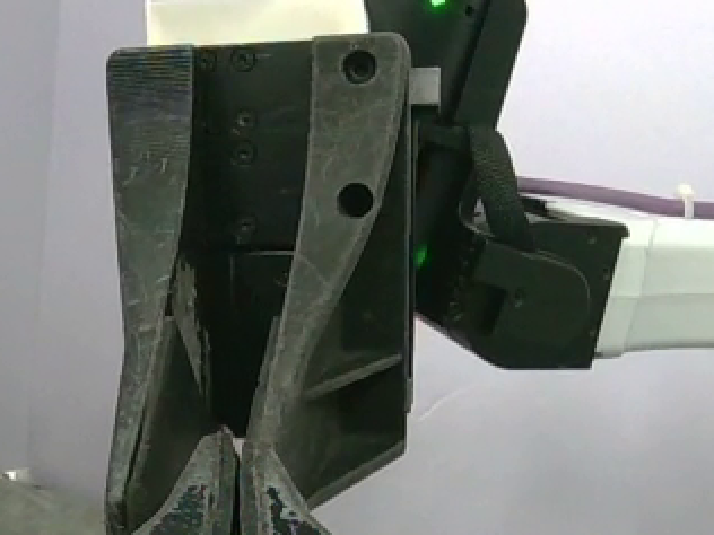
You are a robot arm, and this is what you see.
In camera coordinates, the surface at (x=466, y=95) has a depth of 31 centimetres.
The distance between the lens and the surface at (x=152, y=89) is 21 centimetres.
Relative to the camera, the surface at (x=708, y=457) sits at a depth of 84 centimetres.
